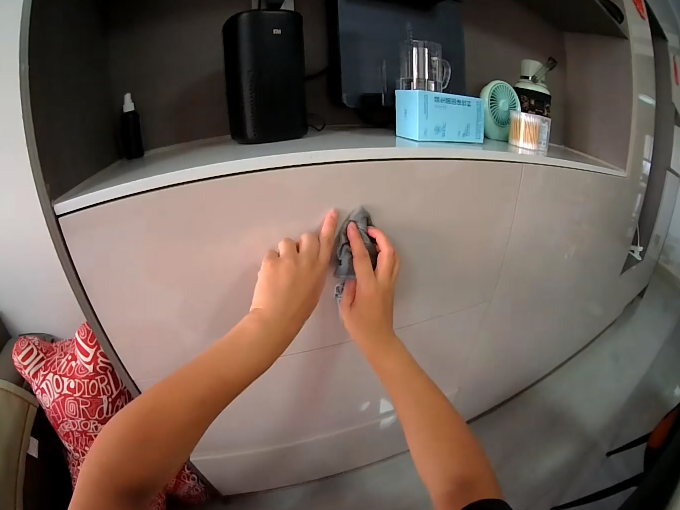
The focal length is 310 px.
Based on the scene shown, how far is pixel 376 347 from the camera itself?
379 mm

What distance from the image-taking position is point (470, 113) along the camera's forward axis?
44.7 cm

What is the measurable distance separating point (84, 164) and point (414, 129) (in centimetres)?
57.4

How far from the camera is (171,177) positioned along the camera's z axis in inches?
10.66

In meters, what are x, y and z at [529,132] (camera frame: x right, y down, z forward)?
(0.406, -0.264, 0.529)

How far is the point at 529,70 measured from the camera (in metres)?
0.567

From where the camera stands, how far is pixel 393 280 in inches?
15.72

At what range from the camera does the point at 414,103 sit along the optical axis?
41.6 centimetres

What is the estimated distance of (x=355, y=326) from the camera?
391 millimetres

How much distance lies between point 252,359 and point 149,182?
0.683 feet

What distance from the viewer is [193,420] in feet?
0.727

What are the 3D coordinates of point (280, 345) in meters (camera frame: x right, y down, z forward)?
(-0.059, 0.091, 0.295)

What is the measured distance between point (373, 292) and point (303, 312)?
0.323ft

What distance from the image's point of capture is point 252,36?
1.129ft

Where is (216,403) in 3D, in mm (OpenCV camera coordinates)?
(-110, 135, 240)
